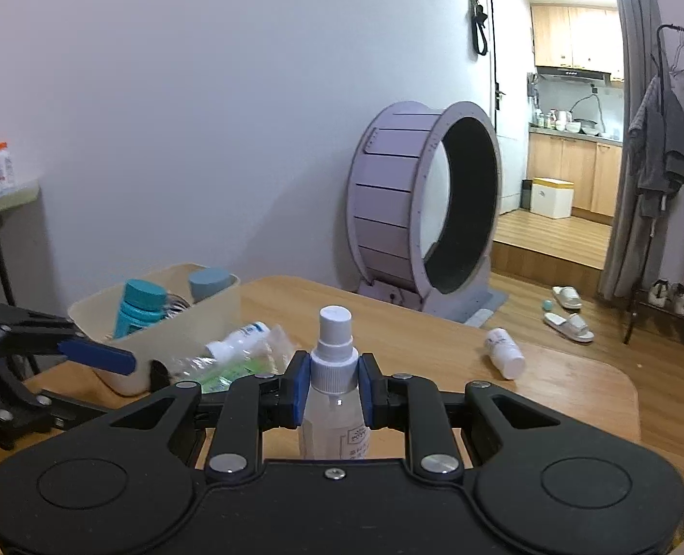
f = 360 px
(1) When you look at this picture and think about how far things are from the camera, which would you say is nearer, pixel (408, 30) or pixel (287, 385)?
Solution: pixel (287, 385)
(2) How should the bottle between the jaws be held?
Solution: Upright, with a gentle grip
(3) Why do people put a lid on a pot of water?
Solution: To make it boil faster
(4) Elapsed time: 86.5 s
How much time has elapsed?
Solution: The elapsed time is 86.5 seconds.
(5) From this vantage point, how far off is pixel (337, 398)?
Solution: about 0.14 m
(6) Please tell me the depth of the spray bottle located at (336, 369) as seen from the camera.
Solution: about 0.13 m
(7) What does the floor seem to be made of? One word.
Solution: Wood
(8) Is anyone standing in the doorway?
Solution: No, nobody is there
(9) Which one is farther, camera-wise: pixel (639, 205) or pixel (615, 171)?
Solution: pixel (615, 171)
